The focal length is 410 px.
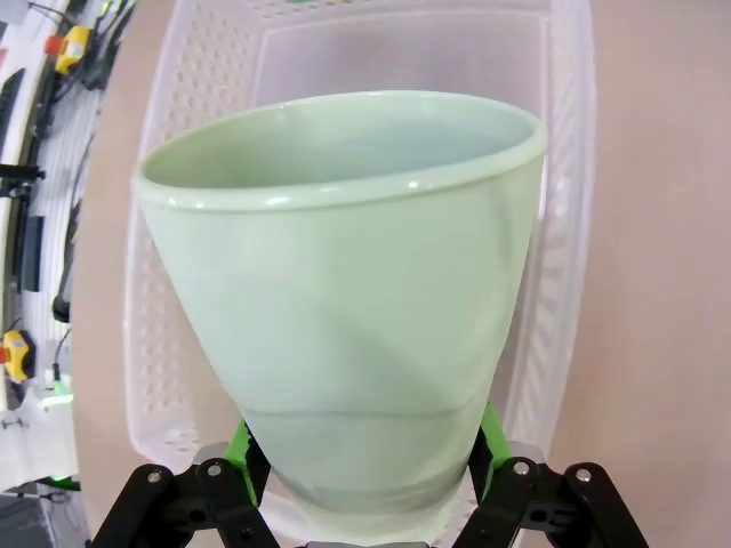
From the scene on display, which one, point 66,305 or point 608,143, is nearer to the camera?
point 608,143

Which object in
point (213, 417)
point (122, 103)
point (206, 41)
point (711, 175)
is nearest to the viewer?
point (711, 175)

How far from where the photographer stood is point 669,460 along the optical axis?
0.546 ft

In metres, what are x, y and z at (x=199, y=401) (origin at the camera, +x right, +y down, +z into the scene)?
(-0.118, 0.080, 0.270)

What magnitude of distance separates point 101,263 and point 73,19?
76.0cm

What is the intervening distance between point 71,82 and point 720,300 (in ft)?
3.001

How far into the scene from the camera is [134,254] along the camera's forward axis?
205 millimetres

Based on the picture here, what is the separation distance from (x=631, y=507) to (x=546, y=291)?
133mm

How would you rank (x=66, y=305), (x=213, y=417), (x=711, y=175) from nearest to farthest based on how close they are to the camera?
(x=711, y=175), (x=213, y=417), (x=66, y=305)

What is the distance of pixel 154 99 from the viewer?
0.622ft

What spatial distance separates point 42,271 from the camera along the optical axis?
2.059 ft

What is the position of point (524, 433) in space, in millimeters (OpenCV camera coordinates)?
(82, 75, 196)

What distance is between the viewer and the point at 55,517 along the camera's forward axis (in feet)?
4.361

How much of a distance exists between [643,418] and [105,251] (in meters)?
0.417

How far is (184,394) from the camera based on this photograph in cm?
25.2

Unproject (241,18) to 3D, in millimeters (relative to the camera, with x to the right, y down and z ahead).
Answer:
(-84, -181, 230)

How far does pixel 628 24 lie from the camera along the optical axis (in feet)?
0.552

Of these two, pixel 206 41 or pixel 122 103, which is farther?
pixel 122 103

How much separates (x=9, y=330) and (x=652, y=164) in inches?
42.66

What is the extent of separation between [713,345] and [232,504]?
223mm

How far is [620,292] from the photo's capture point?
0.589 feet

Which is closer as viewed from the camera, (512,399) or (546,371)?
(546,371)

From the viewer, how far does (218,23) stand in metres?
0.211
